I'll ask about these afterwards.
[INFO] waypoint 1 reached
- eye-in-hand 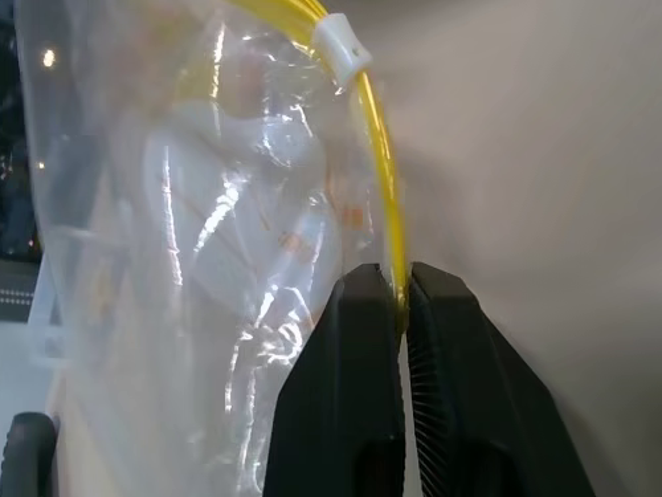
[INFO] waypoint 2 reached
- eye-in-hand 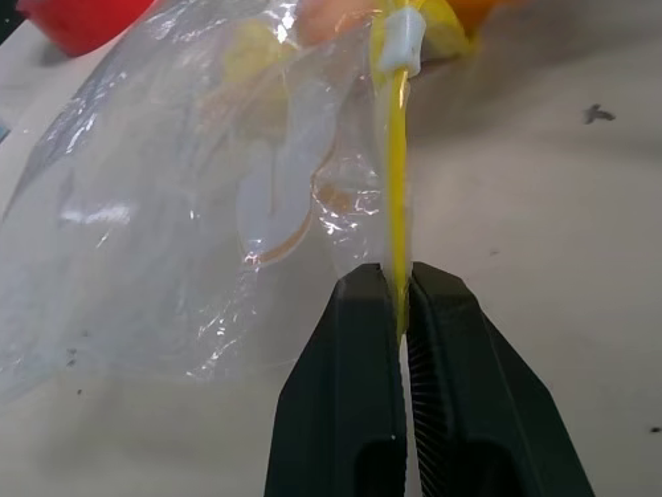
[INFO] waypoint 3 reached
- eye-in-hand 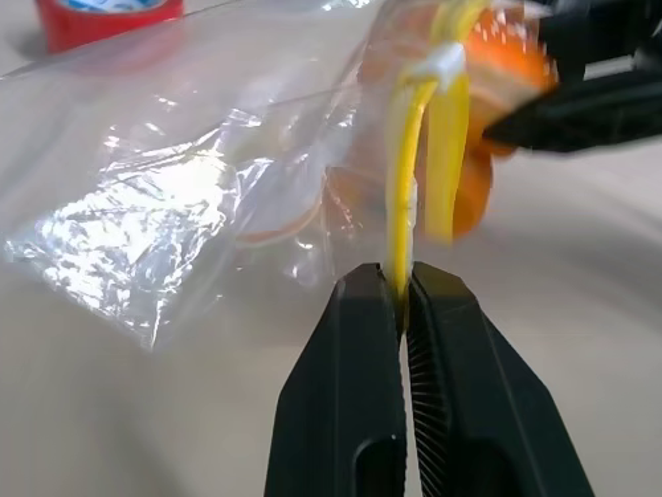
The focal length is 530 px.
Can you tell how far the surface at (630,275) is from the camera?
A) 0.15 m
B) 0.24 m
B) 0.24 m
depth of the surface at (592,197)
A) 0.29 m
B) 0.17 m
A) 0.29 m
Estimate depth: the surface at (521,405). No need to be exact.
0.06 m
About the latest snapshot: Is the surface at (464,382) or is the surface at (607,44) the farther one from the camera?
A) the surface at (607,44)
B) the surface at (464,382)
A) the surface at (607,44)
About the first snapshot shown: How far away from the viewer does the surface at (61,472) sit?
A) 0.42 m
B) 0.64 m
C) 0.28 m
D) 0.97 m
A) 0.42 m
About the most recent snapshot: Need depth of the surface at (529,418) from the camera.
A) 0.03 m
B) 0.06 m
B) 0.06 m
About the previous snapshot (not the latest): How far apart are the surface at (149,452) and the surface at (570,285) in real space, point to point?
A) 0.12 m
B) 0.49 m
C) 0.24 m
A) 0.12 m
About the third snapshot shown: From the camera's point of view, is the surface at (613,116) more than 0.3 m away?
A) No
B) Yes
A) No
